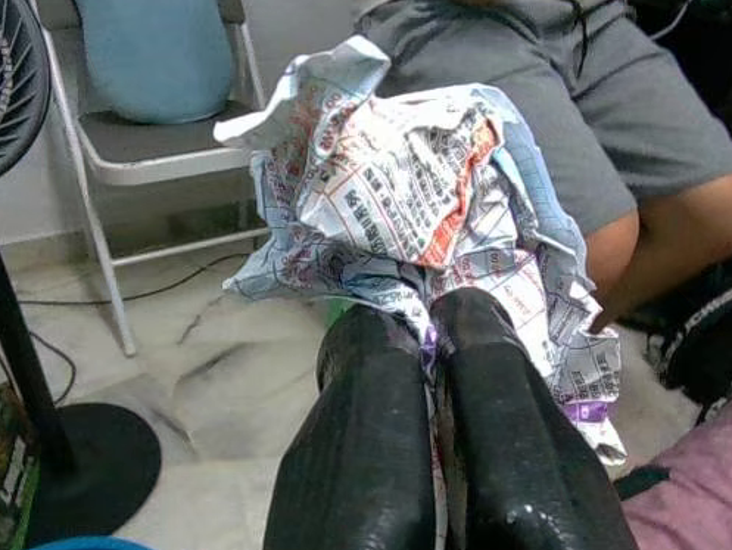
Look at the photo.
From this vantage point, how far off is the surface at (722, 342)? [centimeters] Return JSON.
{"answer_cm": 108.6}
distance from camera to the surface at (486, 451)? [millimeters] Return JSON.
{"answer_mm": 62}
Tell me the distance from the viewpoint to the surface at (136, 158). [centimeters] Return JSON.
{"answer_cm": 105.9}
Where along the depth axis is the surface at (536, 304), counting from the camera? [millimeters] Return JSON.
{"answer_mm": 119}
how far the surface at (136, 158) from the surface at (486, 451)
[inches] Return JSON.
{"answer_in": 43.5}
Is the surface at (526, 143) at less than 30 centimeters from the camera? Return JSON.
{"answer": true}
